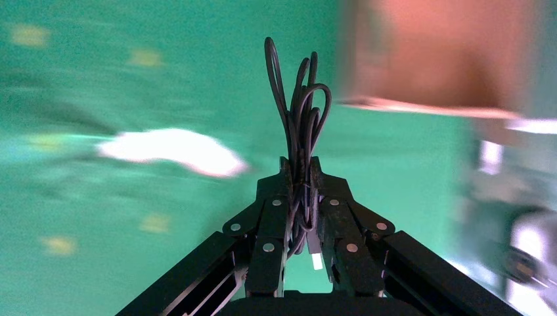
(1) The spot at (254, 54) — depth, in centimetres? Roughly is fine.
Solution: 24 centimetres.
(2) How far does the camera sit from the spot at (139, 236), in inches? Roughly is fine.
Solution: 9 inches.
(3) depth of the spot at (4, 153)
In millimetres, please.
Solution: 189 millimetres.
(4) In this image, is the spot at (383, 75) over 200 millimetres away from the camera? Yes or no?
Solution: Yes.
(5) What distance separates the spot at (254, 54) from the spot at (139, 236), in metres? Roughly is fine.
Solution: 0.18 metres.
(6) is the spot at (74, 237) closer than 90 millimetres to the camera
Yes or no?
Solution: No.
